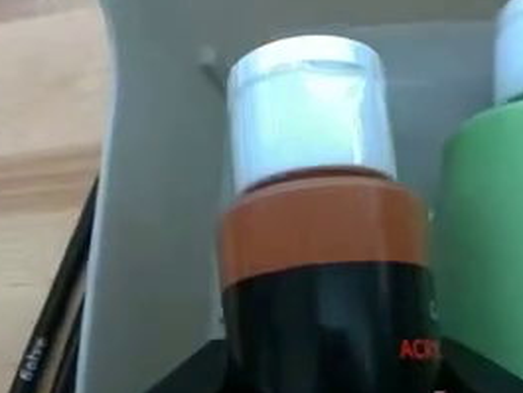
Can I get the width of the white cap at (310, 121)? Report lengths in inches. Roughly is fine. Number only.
1
